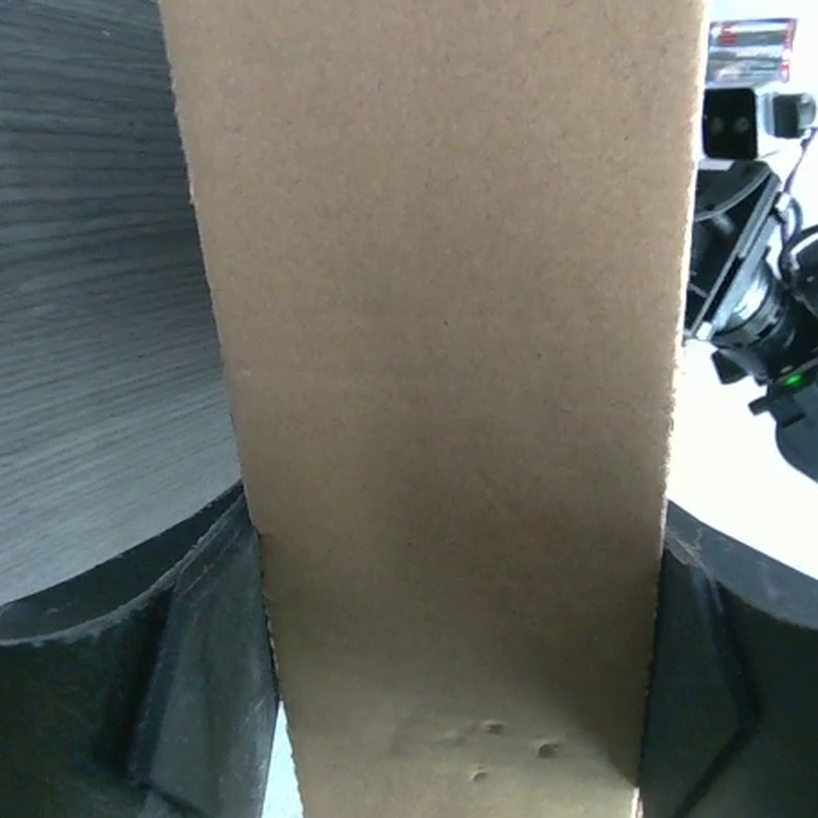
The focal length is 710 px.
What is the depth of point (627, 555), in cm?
9.5
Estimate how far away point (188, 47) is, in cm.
7.5
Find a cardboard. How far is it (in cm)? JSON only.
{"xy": [437, 145], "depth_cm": 7.6}
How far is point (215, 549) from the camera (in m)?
0.094
